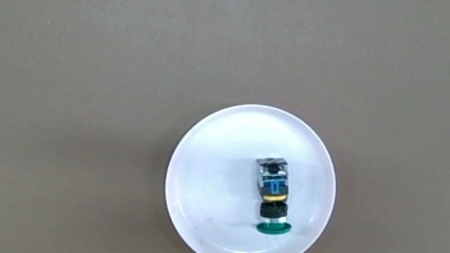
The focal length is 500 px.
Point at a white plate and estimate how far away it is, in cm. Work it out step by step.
Position in the image: (210, 191)
Edge pixels: (166, 188), (335, 188)
Apparent size = 335 - 166 = 169 px
Real size ≈ 18.5 cm
Depth = focal length * real size / apparent size = 500 * 18.5 / 169 = 54.7 cm
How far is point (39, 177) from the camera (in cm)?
56.0
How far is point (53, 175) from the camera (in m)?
0.560
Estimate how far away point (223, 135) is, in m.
0.546
